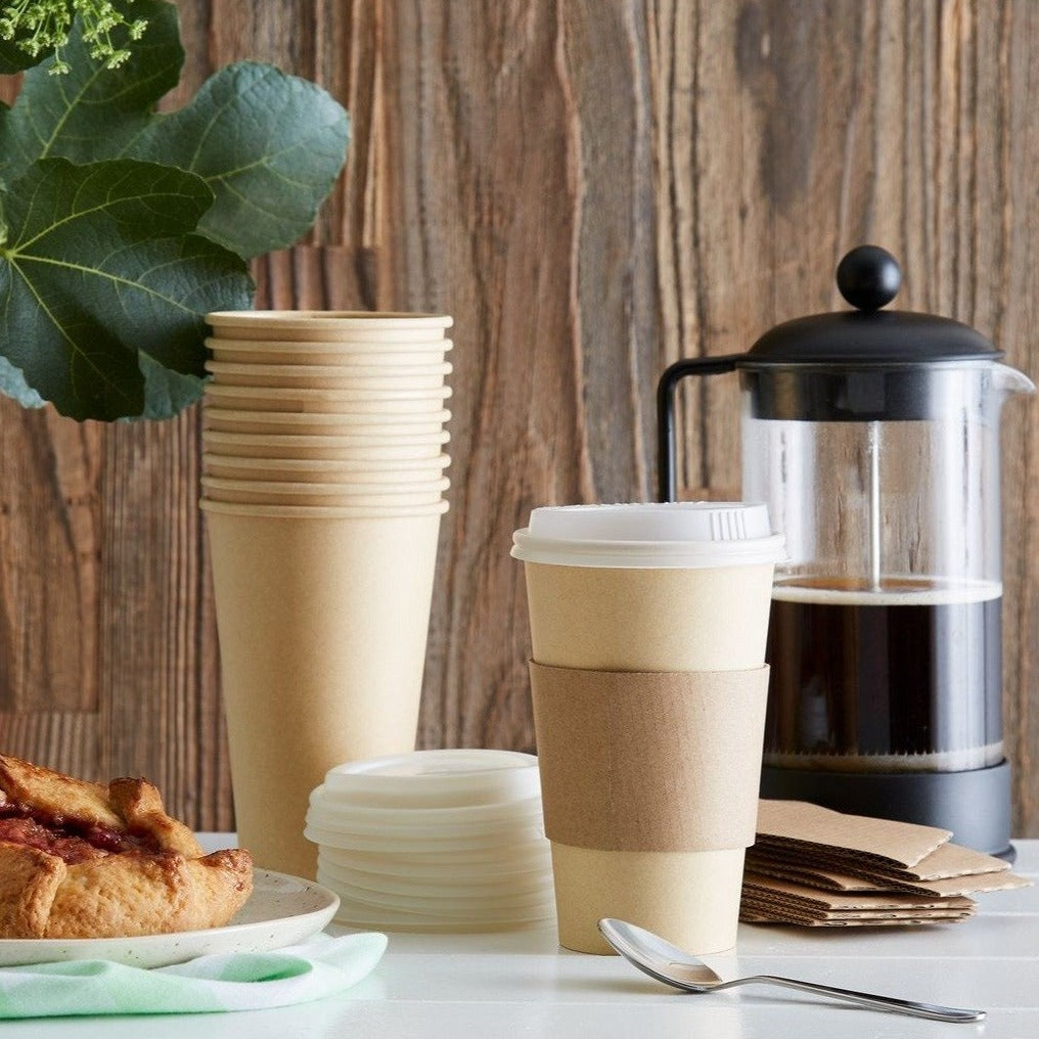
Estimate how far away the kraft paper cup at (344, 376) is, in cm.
133.5
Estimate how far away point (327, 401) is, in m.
1.34
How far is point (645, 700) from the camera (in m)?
1.23
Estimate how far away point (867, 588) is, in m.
1.39
